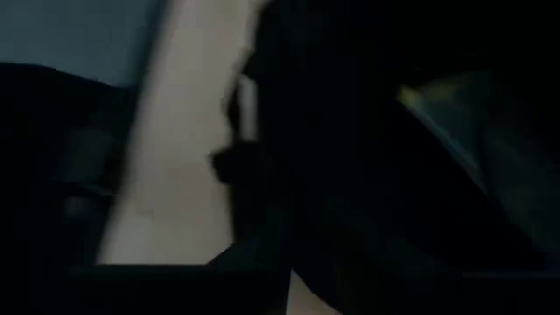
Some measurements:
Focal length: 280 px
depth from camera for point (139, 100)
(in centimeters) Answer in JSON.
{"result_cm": 28.4}
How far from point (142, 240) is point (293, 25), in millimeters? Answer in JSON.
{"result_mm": 209}
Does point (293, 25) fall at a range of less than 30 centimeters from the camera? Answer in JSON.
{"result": true}
